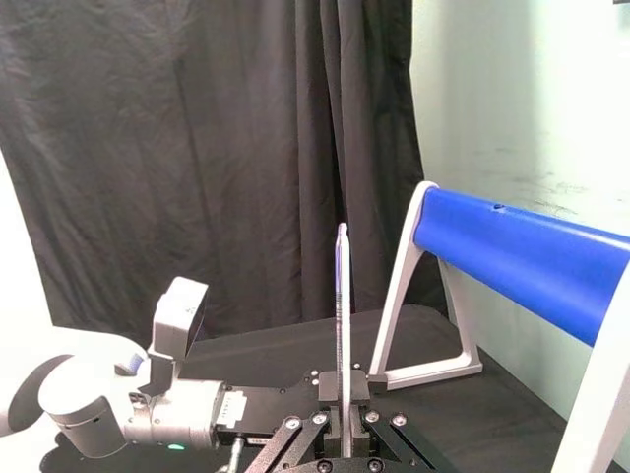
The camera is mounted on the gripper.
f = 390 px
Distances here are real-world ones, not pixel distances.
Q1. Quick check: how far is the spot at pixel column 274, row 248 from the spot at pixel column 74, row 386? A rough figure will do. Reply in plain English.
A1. Looks like 841 mm.

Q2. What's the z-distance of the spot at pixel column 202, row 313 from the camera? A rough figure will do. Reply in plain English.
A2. 279 mm or so.

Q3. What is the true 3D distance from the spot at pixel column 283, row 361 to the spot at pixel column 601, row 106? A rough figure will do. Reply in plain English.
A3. About 660 mm apart.

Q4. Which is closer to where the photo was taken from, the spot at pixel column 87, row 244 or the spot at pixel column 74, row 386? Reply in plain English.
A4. Closer: the spot at pixel column 74, row 386

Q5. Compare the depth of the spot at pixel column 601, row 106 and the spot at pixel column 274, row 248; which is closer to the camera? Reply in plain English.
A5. The closer one is the spot at pixel column 601, row 106.

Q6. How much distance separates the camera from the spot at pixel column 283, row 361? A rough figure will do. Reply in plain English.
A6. The depth is 613 mm.

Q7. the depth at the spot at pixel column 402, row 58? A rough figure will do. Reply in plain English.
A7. Roughly 912 mm from the viewpoint.

